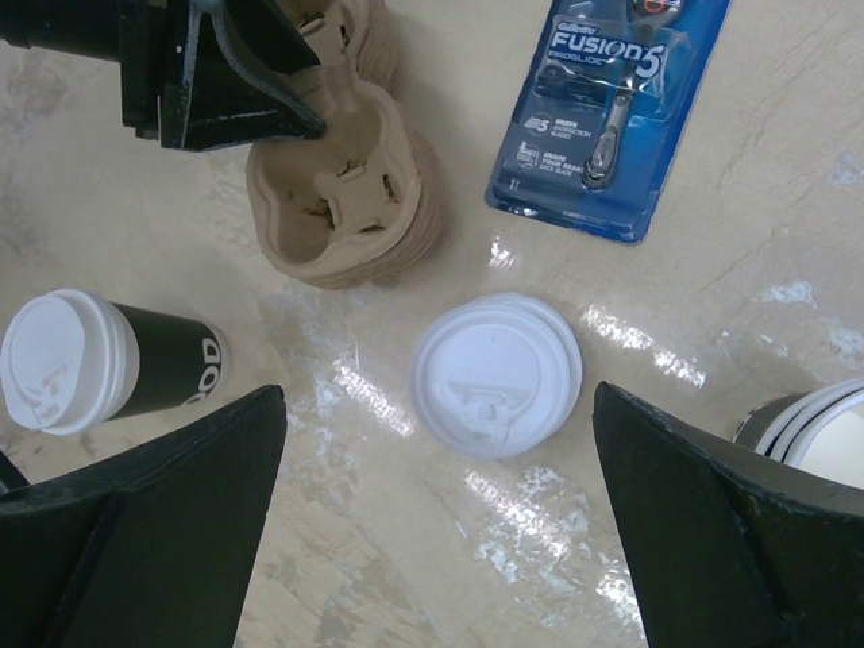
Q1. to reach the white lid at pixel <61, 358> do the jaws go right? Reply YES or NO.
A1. NO

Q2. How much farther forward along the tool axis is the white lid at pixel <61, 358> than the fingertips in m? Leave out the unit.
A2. 0.098

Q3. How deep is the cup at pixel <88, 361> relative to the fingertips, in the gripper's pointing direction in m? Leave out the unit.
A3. 0.092

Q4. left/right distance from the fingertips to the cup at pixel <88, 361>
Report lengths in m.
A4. left: 0.196

